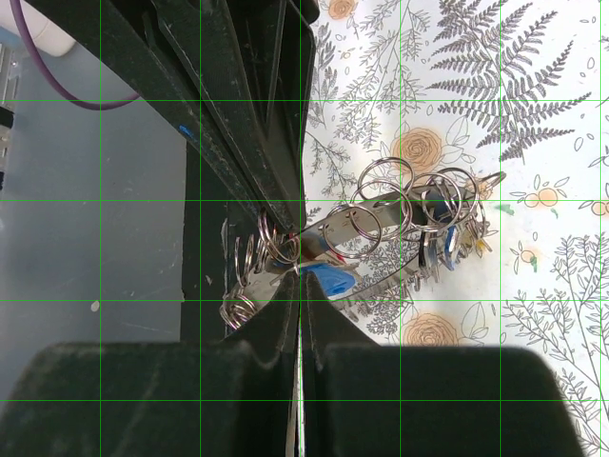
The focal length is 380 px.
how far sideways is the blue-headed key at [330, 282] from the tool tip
1.4 centimetres right.
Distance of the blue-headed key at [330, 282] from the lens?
Close to 18.0 centimetres.
